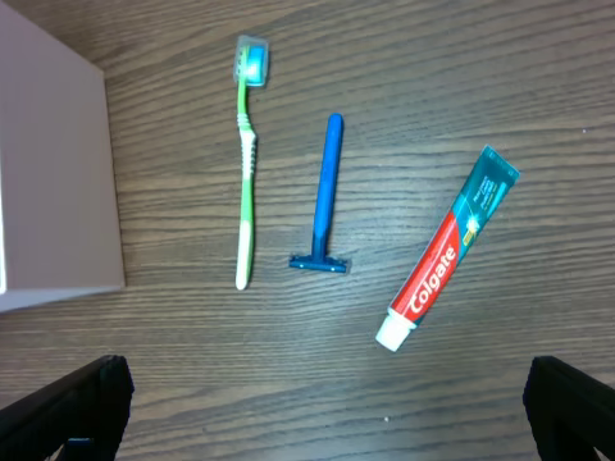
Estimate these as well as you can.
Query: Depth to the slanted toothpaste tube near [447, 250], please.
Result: Depth: 26.3 cm.
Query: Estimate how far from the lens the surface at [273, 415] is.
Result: I'd estimate 29.2 cm.
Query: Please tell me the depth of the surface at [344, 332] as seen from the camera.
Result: Maybe 28.9 cm.
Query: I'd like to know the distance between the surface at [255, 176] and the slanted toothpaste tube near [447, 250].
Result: Best guess: 15.0 cm.
